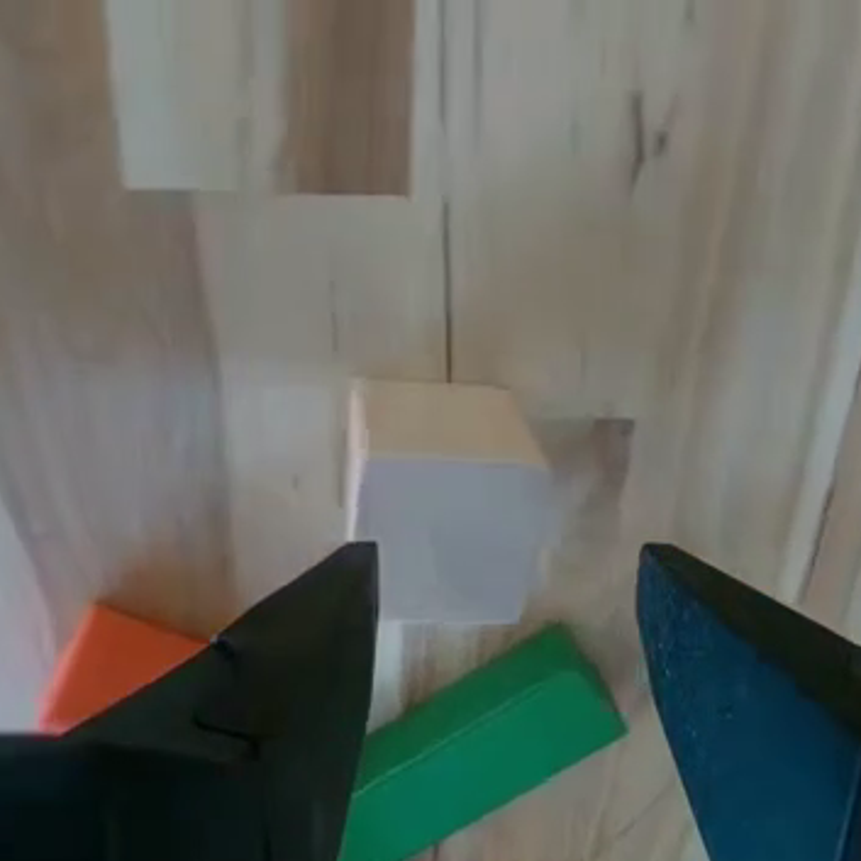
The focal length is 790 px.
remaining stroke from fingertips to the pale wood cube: 11 mm
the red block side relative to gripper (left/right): left
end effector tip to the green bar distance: 69 mm
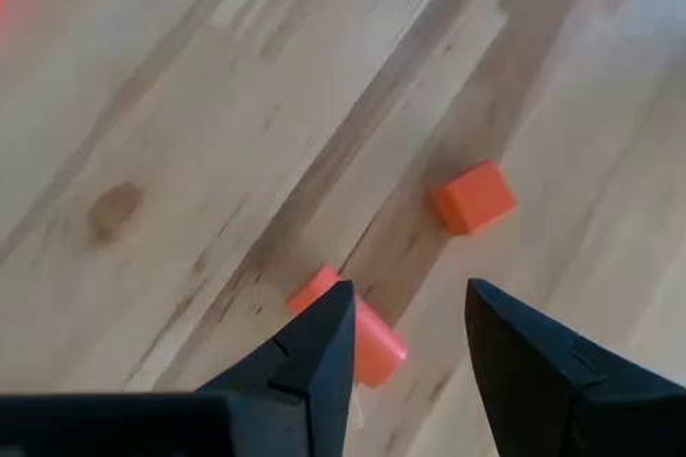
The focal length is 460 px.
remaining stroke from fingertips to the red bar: 95 mm
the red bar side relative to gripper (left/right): left
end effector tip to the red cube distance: 141 mm
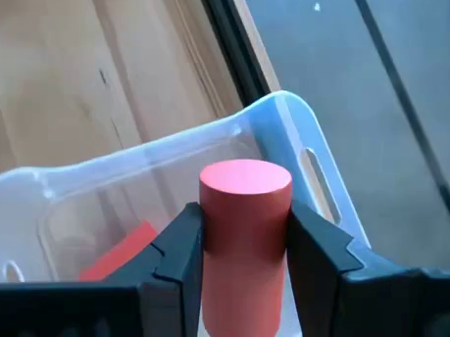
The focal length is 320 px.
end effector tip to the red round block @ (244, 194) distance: 26 mm
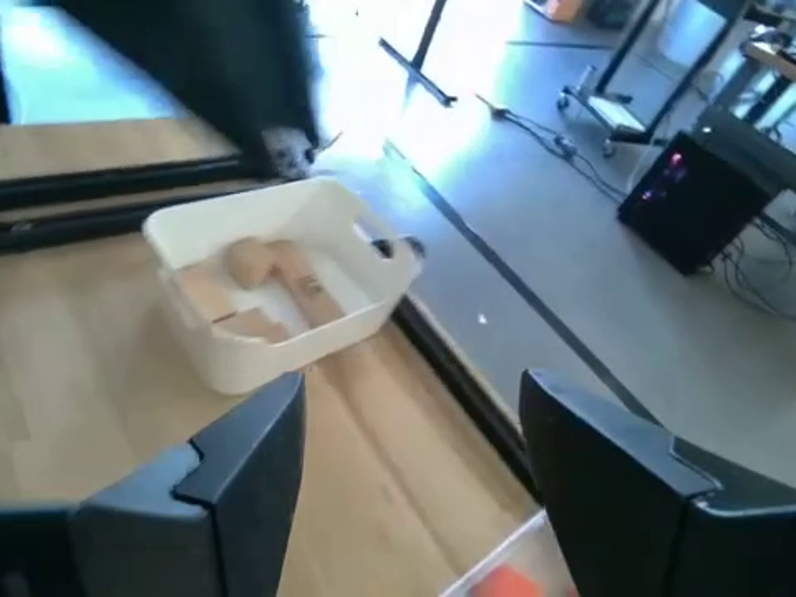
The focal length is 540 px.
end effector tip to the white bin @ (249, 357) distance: 300 mm
